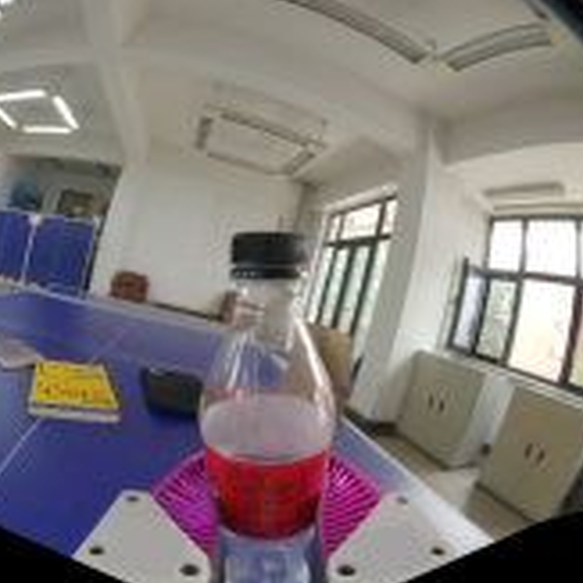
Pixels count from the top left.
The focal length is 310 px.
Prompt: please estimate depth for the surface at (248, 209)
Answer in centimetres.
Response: 641.8 centimetres

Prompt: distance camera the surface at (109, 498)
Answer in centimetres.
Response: 27.6 centimetres

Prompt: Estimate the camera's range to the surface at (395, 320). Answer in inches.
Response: 118.3 inches

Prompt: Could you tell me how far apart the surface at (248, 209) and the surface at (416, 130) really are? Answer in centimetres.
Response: 409.0 centimetres

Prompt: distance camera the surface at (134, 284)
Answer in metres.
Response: 5.245 metres

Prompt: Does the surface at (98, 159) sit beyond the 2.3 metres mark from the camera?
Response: Yes

